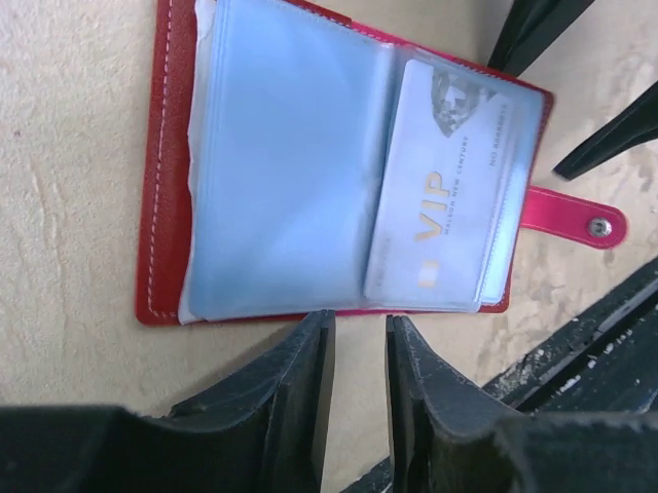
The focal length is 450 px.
Along its longest axis, the pale grey-white credit card measures 9 centimetres.
